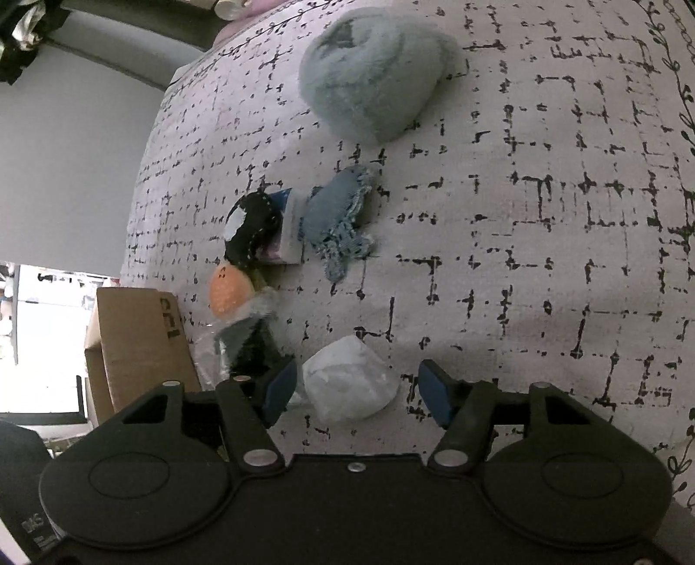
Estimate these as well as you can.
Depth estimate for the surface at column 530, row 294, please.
5.2 inches from the camera.
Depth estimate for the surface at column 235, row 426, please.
2.6 inches from the camera.
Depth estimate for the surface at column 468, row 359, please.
5.7 inches from the camera.
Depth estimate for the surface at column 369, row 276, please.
6.9 inches from the camera.
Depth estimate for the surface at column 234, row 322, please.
8.1 inches from the camera.
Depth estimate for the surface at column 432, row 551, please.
1.3 inches from the camera.
